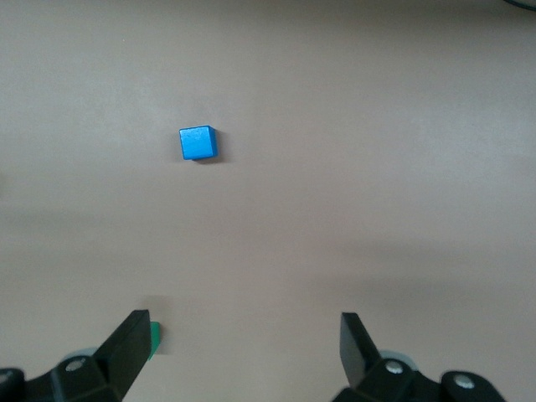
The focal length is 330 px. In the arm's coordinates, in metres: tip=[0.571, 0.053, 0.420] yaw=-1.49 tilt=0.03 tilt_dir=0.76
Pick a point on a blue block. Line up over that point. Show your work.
Blue block: at (198, 140)
Going straight down, the gripper lands at: (266, 214)
Gap right in the picture ≈ -0.107 m
Gap up in the picture ≈ 0.128 m
Picture right, in the arm's axes = (cos(yaw), sin(yaw)) = (cos(-1.49), sin(-1.49)) = (0.081, -0.997)
Picture up, in the arm's axes = (-sin(yaw), cos(yaw)) = (0.997, 0.081)
Move = gap right · picture right + gap up · picture up = -0.107 · (0.081, -0.997) + 0.128 · (0.997, 0.081) = (0.119, 0.117) m
Target = tip + move = (0.571, 0.053) + (0.119, 0.117) = (0.690, 0.170) m
Length of the move = √(0.119² + 0.117²) = 0.167 m
Already lined up (within 0.02 m)? 0.167 ≥ 0.02, so no
